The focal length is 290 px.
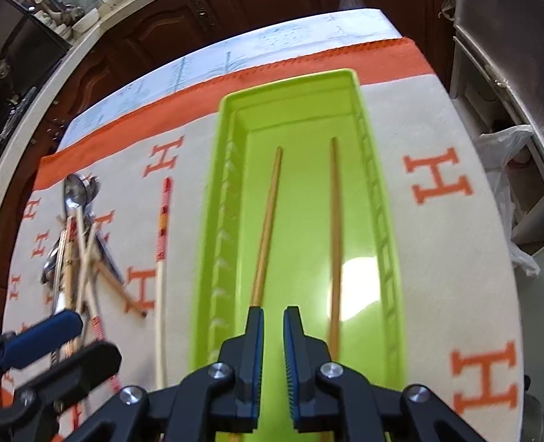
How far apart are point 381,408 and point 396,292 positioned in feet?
0.242

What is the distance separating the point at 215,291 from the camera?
0.173m

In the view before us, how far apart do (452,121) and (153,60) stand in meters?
0.931

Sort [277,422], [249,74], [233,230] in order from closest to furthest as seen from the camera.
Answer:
[277,422] < [233,230] < [249,74]

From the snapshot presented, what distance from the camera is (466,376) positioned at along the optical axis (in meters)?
0.122

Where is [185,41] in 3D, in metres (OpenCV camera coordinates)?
(-0.268, -0.573, 0.737)

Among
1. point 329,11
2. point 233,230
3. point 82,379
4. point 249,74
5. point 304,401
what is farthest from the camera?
point 329,11

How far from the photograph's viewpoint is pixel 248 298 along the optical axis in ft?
0.625

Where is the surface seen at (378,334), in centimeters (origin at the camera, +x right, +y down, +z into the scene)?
(6.5, 6.8, 15.4)

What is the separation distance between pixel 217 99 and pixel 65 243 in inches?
9.78

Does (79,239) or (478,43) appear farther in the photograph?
(478,43)

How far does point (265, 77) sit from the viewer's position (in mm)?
298

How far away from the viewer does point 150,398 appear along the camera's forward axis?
0.064 m

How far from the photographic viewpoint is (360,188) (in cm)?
20.0

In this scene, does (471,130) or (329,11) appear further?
(471,130)

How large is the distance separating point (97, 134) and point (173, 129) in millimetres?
193

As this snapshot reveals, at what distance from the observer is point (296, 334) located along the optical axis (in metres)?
0.095

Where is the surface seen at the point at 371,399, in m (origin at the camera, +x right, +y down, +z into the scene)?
(0.025, 0.045, 0.058)

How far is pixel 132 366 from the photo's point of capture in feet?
0.651

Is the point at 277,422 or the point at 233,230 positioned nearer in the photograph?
the point at 277,422

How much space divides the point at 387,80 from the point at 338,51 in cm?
7.9

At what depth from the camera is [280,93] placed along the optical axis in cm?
22.5

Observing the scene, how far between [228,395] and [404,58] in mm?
322
